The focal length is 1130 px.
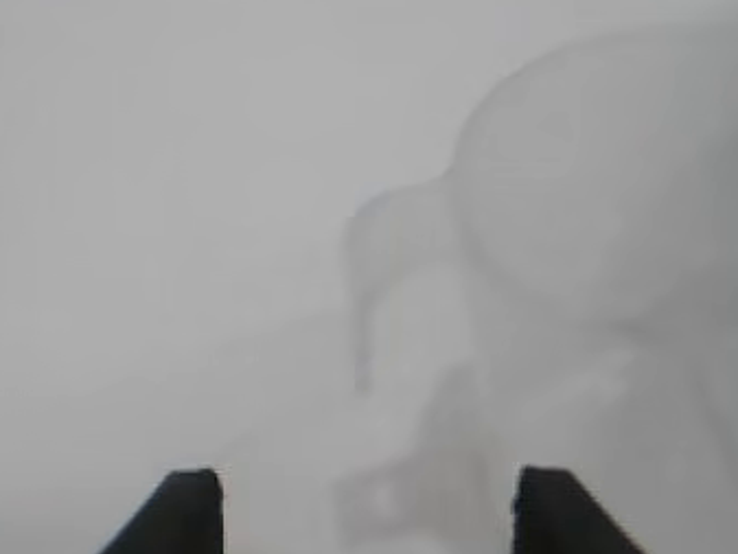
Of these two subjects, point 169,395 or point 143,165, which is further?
point 143,165

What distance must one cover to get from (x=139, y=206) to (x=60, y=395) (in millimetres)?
64

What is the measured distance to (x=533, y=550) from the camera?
4.31 inches

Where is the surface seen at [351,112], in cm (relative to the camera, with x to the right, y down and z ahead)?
(-0.5, -4.6, 31.6)

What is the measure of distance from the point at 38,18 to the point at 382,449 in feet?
0.694

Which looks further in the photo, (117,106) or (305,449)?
(117,106)

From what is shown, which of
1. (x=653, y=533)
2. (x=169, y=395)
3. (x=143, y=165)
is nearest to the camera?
(x=653, y=533)

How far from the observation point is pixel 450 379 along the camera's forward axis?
242mm

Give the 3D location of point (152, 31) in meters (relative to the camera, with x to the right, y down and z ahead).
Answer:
(-0.068, -0.077, 0.356)

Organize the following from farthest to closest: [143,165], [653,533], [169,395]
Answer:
[143,165] > [169,395] > [653,533]

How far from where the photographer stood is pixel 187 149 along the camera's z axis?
0.310m

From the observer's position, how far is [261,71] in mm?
335

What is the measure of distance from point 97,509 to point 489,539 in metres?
0.078

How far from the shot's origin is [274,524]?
0.219 metres

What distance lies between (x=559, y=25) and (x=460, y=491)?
171 millimetres

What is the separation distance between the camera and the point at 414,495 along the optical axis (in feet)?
0.726

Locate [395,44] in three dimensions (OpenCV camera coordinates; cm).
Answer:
(0.8, -6.9, 34.0)

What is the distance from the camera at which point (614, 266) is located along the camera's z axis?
263 mm

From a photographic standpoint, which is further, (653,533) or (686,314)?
(686,314)

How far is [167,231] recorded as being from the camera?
0.286 meters

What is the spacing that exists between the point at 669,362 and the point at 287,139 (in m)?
0.124

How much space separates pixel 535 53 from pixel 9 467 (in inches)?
7.36

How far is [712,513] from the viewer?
0.213 m
